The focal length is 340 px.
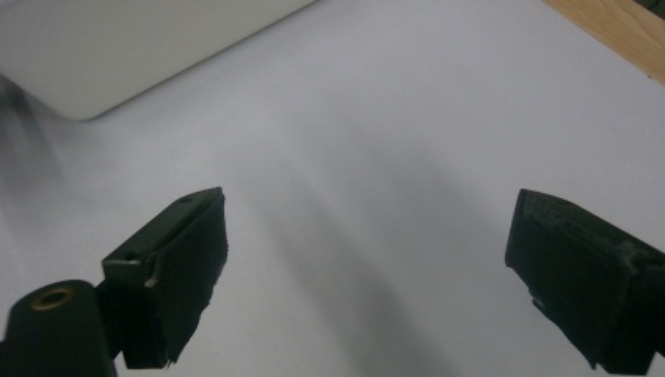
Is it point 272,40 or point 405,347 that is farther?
point 272,40

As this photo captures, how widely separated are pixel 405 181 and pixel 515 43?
0.517 feet

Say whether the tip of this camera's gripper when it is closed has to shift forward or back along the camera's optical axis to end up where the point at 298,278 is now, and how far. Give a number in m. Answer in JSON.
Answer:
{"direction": "forward", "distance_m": 0.090}

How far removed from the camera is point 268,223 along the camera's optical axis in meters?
0.214

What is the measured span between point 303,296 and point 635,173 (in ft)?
0.780

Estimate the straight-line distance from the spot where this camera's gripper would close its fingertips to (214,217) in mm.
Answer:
48

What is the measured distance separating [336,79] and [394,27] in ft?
0.234

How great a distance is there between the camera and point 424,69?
0.859 feet

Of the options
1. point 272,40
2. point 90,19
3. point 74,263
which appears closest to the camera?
point 90,19

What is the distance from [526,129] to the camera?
243 mm

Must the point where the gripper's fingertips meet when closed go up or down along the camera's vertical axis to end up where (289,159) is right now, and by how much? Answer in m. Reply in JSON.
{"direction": "up", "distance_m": 0.026}

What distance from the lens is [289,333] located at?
0.191 metres

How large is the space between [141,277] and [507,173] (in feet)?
0.752

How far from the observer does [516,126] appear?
0.800 ft

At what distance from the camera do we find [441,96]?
253mm

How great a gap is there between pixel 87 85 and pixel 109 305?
20.3cm

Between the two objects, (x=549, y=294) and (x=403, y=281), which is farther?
(x=403, y=281)

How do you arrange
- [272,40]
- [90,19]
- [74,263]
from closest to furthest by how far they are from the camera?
[90,19] → [74,263] → [272,40]

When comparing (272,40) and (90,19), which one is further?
(272,40)

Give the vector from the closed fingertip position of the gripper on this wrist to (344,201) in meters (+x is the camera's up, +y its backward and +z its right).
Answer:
(-0.002, -0.108, -0.001)

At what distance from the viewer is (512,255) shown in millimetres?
90

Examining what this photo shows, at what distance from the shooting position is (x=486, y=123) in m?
0.245

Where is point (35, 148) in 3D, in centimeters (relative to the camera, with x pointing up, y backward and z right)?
(2.7, -23.3, -20.4)

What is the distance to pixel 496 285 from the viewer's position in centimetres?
20.2

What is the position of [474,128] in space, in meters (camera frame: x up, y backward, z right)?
(0.043, -0.243, 0.102)

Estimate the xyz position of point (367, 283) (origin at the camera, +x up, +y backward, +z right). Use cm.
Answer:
(-5.6, -20.2, 2.1)

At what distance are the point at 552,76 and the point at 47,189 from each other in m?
0.370
